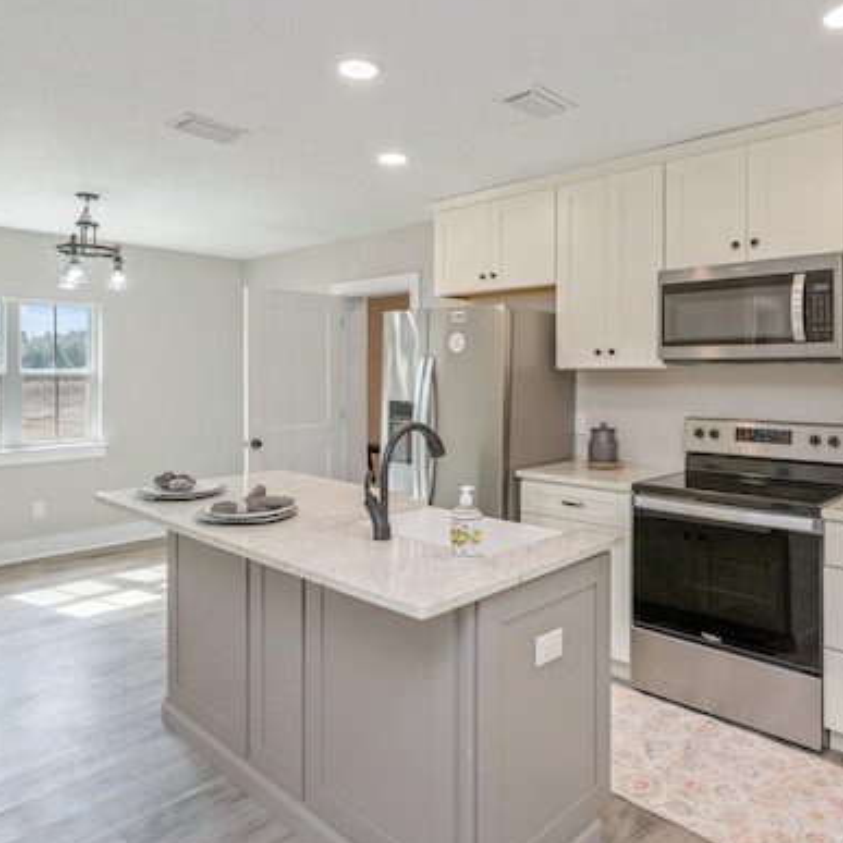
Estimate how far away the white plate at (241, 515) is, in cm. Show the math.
Edges: (196, 517), (296, 515)
Real span ≈ 32.0 cm
Span in pixels = √((296 − 196)² + (517 − 515)²) = 100 px
Focal length ≈ 700 px
Distance = focal length × real span / span in pixels = 700 × 32.0 / 100 = 224.0 cm
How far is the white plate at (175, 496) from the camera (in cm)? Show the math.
Edges: (136, 495), (226, 489)
Real span ≈ 33.6 cm
Span in pixels = √((226 − 136)² + (495 − 489)²) = 90 px
Distance = focal length × real span / span in pixels = 700 × 33.6 / 90 = 261.3 cm
